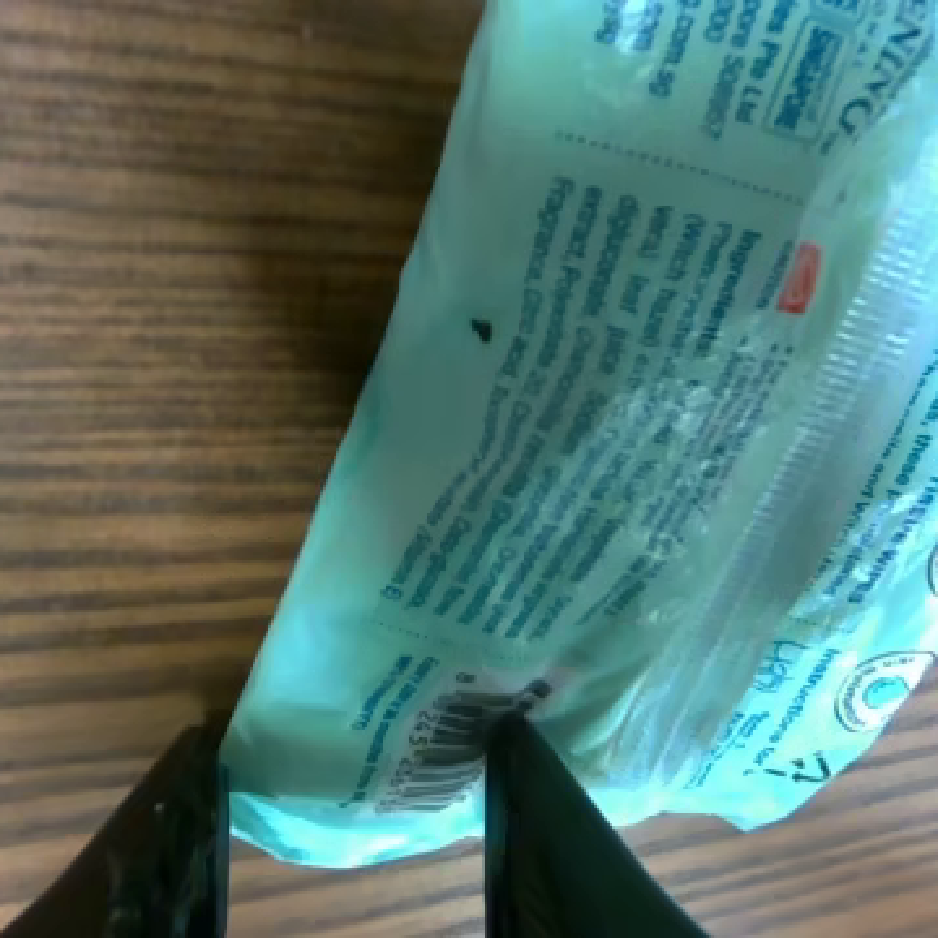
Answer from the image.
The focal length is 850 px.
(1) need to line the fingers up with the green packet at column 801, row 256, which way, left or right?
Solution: I'm going with right.
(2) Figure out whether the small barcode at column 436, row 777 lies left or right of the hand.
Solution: It's right for the small barcode at column 436, row 777.
